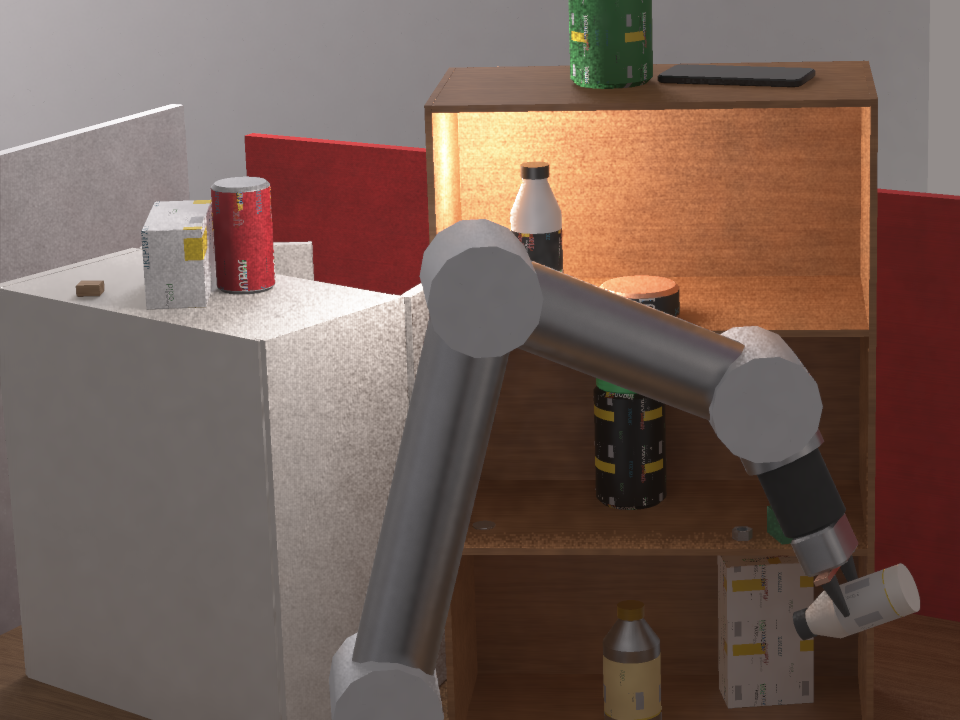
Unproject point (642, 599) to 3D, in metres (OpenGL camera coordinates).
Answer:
(0.188, -0.277, -3.060)

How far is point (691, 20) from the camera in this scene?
7.084 metres

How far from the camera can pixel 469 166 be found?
2940 mm

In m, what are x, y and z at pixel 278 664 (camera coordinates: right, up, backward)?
(-0.218, -0.330, -2.867)

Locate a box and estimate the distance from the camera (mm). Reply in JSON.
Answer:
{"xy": [763, 631], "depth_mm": 2959}

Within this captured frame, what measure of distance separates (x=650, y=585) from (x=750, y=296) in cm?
39.5

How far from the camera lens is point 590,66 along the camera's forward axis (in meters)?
2.747

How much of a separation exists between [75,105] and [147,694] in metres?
2.922

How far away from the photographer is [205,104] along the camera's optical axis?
5.991 m

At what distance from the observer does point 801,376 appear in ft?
8.363

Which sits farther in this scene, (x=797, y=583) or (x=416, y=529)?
(x=797, y=583)

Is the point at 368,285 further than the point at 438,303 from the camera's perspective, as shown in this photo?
Yes

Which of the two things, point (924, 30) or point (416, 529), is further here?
point (924, 30)

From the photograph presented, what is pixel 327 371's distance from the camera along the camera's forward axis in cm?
284.5

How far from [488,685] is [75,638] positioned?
48.4 cm

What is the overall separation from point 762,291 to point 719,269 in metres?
0.084

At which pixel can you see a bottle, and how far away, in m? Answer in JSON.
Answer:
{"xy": [631, 666], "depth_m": 2.901}

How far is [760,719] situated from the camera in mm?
2950

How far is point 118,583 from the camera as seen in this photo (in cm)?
300.7
